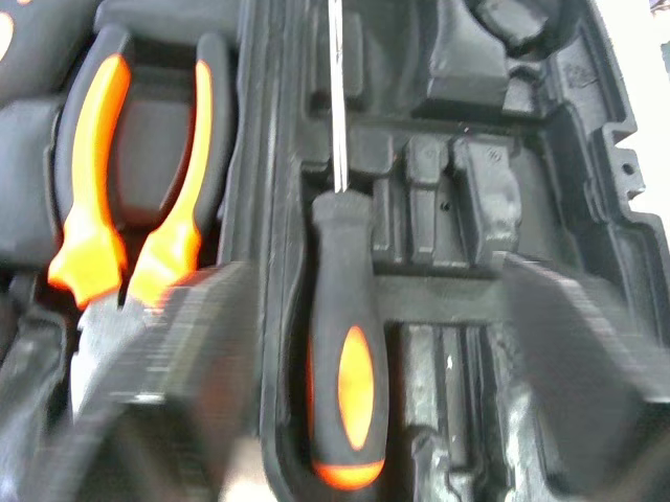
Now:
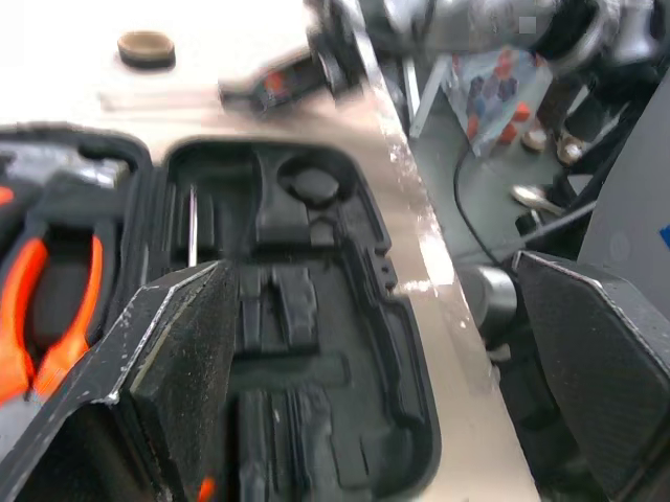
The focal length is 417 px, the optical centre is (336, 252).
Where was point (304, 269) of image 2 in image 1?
[501, 151]
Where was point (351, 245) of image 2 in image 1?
[565, 121]
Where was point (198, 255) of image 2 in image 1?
[346, 109]
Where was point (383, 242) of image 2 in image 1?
[624, 122]
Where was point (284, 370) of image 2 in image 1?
[462, 299]
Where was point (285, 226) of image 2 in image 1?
[472, 76]
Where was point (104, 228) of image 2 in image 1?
[210, 47]
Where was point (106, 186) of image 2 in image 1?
out of view
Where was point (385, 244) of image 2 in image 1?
[628, 126]
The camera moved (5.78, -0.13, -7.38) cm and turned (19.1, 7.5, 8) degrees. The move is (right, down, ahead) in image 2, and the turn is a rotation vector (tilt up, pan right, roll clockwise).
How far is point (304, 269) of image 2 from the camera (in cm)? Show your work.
Same point in image 1: (501, 151)
Lens distortion: small
With the camera's turn undone = (501, 151) rotated by (-19.1, -7.5, -8) degrees = (431, 276)
Parallax in x = 431 - 304 = 127 px
Pixels from centre = 431 - 336 = 95 px
Depth = (focal length * move right - pixels from centre * move ahead) / parallax = (417 * 5.78 - 95 * (-7.38)) / 127 = (2410.26 - (-701.1)) / 127 = 3111.36 / 127 = 24.5 cm
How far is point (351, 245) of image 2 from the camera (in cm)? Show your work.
Same point in image 1: (565, 121)
Lens distortion: small
With the camera's turn undone = (565, 121) rotated by (-19.1, -7.5, -8) degrees = (479, 244)
Parallax in x = 479 - 351 = 128 px
Pixels from centre = 479 - 336 = 143 px
Depth = (focal length * move right - pixels from centre * move ahead) / parallax = (417 * 5.78 - 143 * (-7.38)) / 128 = (2410.26 - (-1055.34)) / 128 = 3465.6 / 128 = 27.1 cm
